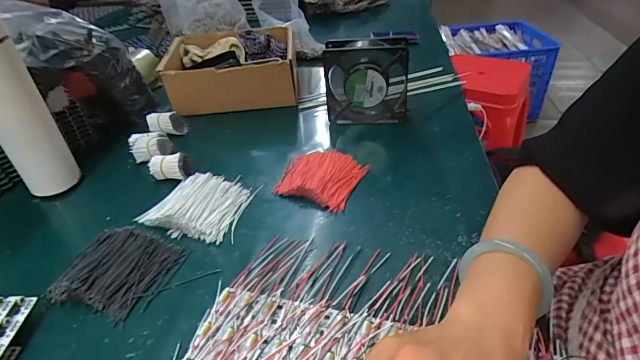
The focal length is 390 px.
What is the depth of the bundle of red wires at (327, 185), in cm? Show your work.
Edges: (272, 191), (369, 166)
Physical span ≈ 12.9 cm
Span in the image = sqrt((369 - 272)^2 + (191 - 166)^2) = 100 px
Distance from the camera = focal length * physical span / span in the image = 390 * 12.9 / 100 = 50.3 cm
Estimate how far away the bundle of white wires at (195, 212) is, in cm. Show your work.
Edges: (133, 220), (257, 191)
Physical span ≈ 15.4 cm
Span in the image = sqrt((257 - 133)^2 + (220 - 191)^2) = 127 px
Distance from the camera = focal length * physical span / span in the image = 390 * 15.4 / 127 = 47.3 cm
